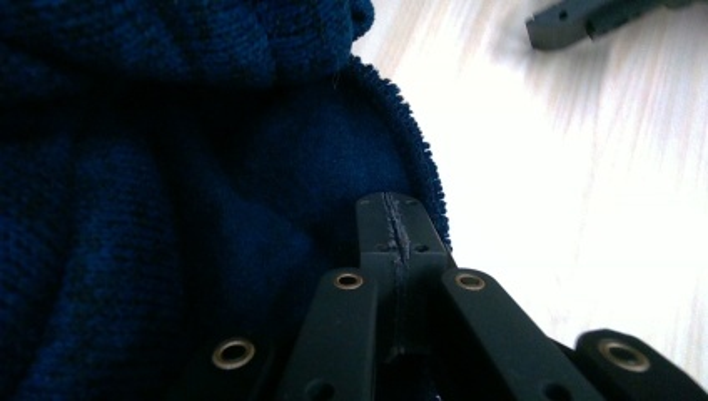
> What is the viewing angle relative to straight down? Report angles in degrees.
18°
